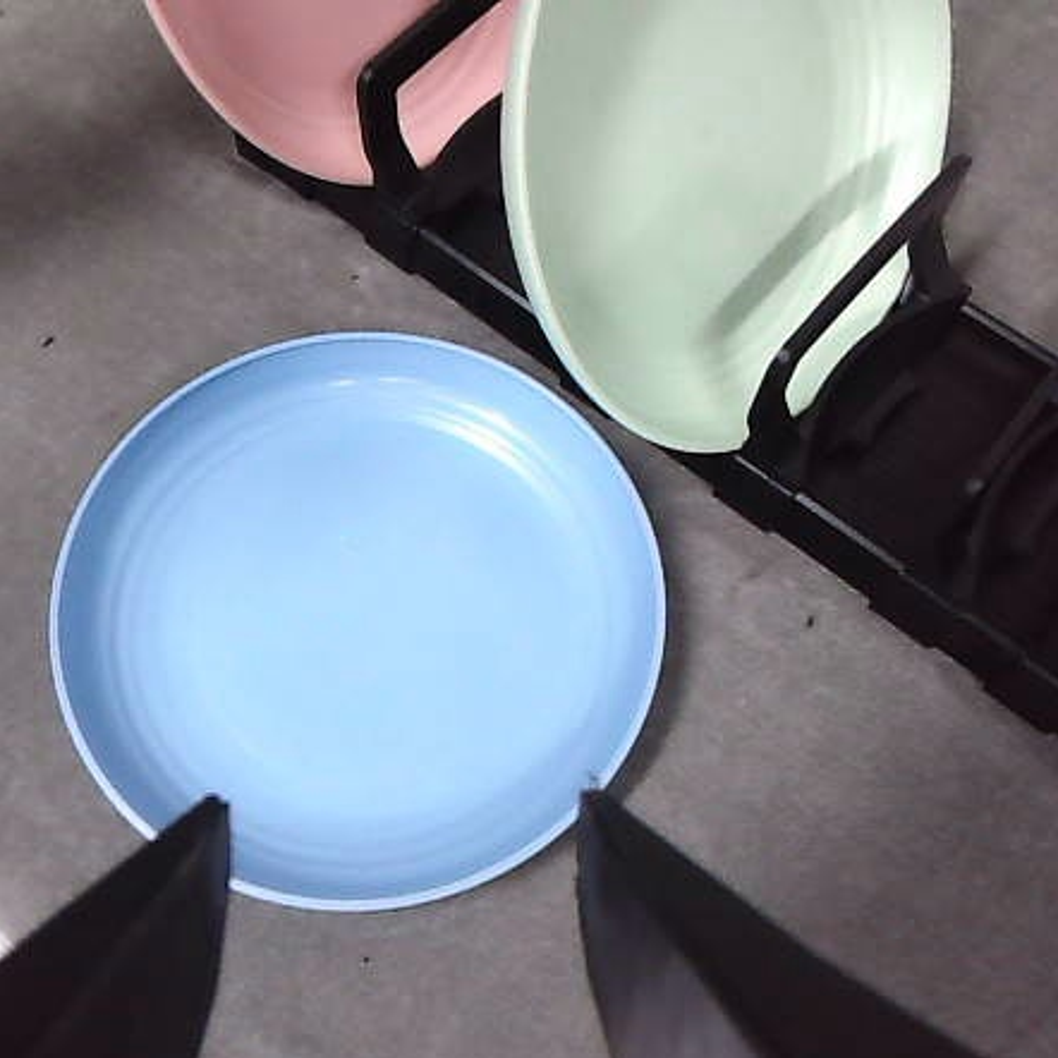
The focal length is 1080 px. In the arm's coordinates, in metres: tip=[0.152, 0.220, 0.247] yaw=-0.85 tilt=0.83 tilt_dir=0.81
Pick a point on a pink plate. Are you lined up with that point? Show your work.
Pink plate: pixel (295, 73)
Where the gripper would land if it went straight down: (467, 996)
Error right in the image ≈ -0.055 m
Error up in the image ≈ 0.317 m
Image right, in the arm's axes = (cos(yaw), sin(yaw)) = (cos(-0.85), sin(-0.85)) = (0.660, -0.751)
Image up, in the arm's axes = (-sin(yaw), cos(yaw)) = (0.751, 0.660)
Move = error right * image right + error up * image up = -0.055 * (0.660, -0.751) + 0.317 * (0.751, 0.660) = (0.202, 0.251) m
New position = tip + move = (0.152, 0.220) + (0.202, 0.251) = (0.354, 0.471) m
Length of the move = sqrt(0.202^2 + 0.251^2) = 0.322 m
Lined up (within 0.02 m)? 0.322 >= 0.02, so no
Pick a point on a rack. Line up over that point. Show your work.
Rack: pixel (1025, 551)
Where the gripper would land if it went straight down: (467, 996)
Error right in the image ≈ 0.189 m
Error up in the image ≈ 0.138 m
Image right, in the arm's axes = (cos(yaw), sin(yaw)) = (cos(-0.85), sin(-0.85)) = (0.660, -0.751)
Image up, in the arm's axes = (-sin(yaw), cos(yaw)) = (0.751, 0.660)
Move = error right * image right + error up * image up = 0.189 * (0.660, -0.751) + 0.138 * (0.751, 0.660) = (0.228, -0.051) m
New position = tip + move = (0.152, 0.220) + (0.228, -0.051) = (0.380, 0.169) m
Length of the move = sqrt(0.228^2 + (-0.051)^2) = 0.234 m
Lined up before moving (within 0.02 m)? 0.234 >= 0.02, so no
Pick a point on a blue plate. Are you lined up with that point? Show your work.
Blue plate: pixel (357, 623)
Where the gripper would land if it went straight down: (467, 996)
Error right in the image ≈ -0.034 m
Error up in the image ≈ 0.118 m
Image right, in the arm's axes = (cos(yaw), sin(yaw)) = (cos(-0.85), sin(-0.85)) = (0.660, -0.751)
Image up, in the arm's axes = (-sin(yaw), cos(yaw)) = (0.751, 0.660)
Move = error right * image right + error up * image up = -0.034 * (0.660, -0.751) + 0.118 * (0.751, 0.660) = (0.066, 0.103) m
New position = tip + move = (0.152, 0.220) + (0.066, 0.103) = (0.218, 0.323) m
Length of the move = sqrt(0.066^2 + 0.103^2) = 0.122 m
Lined up (within 0.02 m)? 0.122 >= 0.02, so no
